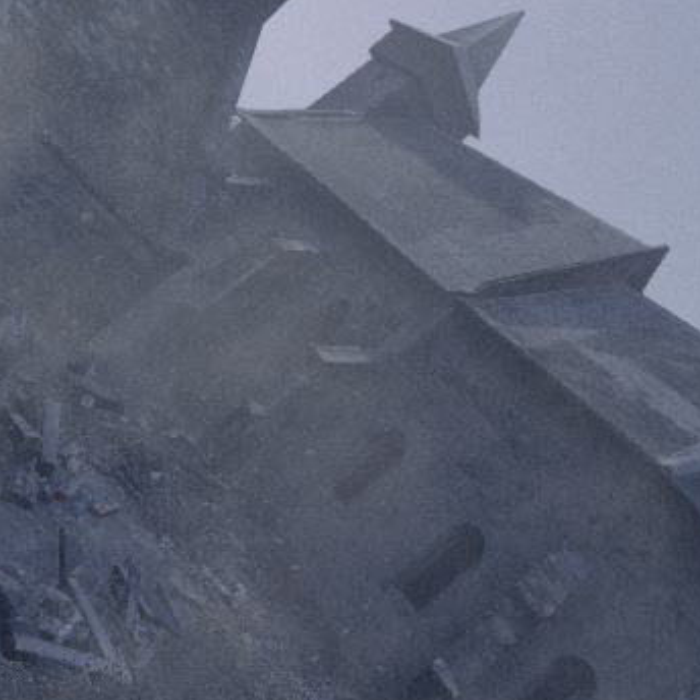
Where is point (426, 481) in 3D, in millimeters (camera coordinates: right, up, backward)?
(1640, -2748, -13384)

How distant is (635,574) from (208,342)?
38.9 feet

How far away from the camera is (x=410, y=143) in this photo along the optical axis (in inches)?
958

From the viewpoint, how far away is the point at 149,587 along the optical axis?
9334 mm

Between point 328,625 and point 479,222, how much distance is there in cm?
1182

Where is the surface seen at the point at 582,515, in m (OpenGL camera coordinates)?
(4.32, -3.06, -11.55)

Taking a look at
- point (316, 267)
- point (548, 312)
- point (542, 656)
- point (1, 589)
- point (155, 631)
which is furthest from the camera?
point (316, 267)

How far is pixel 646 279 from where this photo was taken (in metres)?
18.8

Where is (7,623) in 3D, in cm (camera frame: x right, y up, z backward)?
(-317, -257, -627)

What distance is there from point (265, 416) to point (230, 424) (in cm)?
77

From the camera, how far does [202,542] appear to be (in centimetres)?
1153

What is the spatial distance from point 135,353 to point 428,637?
33.2ft

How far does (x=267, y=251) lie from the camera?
17681 mm

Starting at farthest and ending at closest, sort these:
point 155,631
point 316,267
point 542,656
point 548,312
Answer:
point 316,267, point 548,312, point 542,656, point 155,631

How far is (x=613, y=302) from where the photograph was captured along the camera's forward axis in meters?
17.0

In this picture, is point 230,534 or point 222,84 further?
point 222,84

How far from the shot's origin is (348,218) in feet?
61.4

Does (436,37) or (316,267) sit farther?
(436,37)

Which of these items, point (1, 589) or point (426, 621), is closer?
point (1, 589)

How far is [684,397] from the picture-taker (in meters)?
13.4

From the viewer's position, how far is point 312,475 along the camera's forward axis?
1475 centimetres

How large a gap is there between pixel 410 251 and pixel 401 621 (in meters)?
8.91

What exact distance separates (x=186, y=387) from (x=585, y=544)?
10913 millimetres
